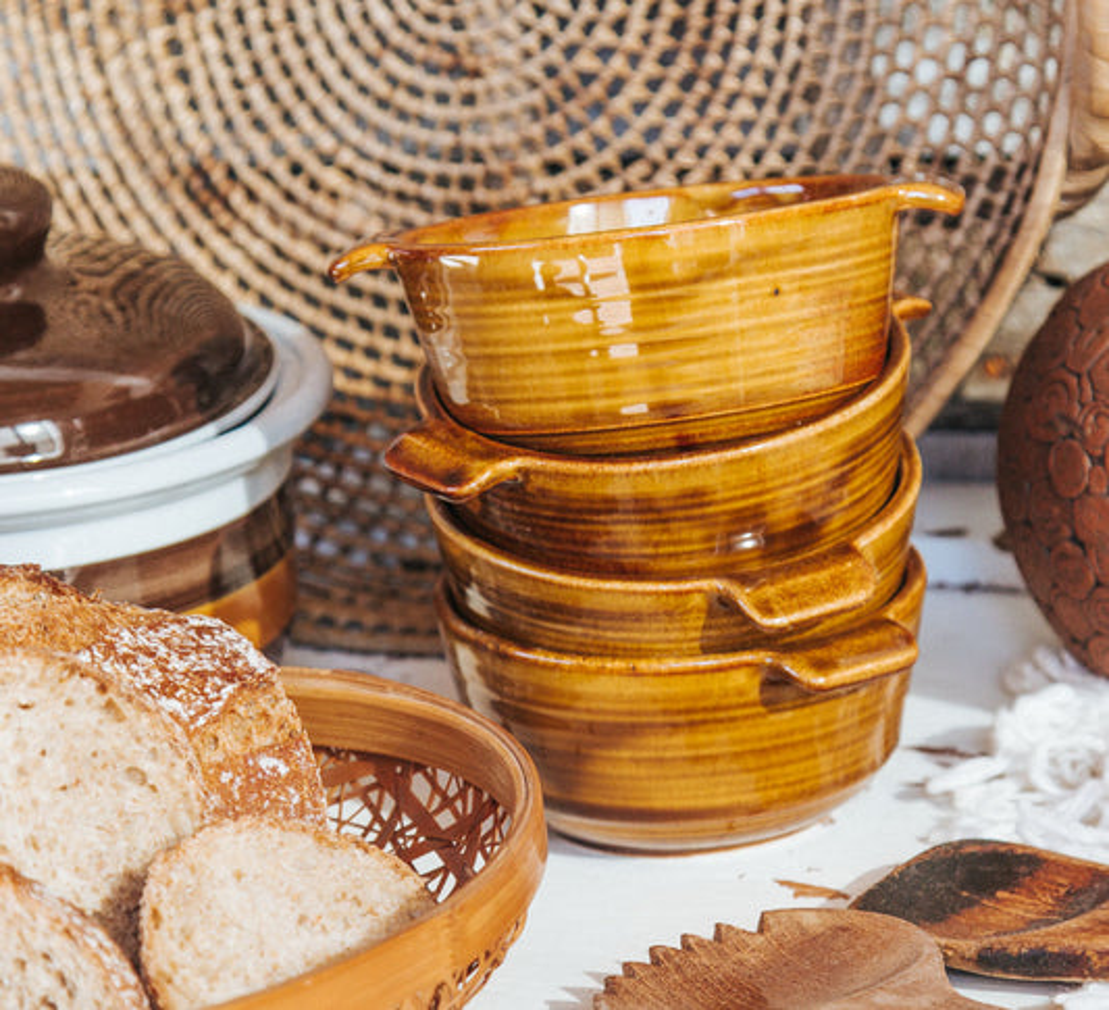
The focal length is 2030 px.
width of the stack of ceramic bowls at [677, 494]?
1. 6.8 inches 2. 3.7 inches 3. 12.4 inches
1. 6.8 inches
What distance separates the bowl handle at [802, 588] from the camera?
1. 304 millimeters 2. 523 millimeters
2. 523 millimeters
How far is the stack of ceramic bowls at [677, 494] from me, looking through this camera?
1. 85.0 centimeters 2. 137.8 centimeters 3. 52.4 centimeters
3. 52.4 centimeters
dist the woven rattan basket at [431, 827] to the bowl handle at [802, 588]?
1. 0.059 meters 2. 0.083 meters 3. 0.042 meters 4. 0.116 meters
4. 0.116 meters
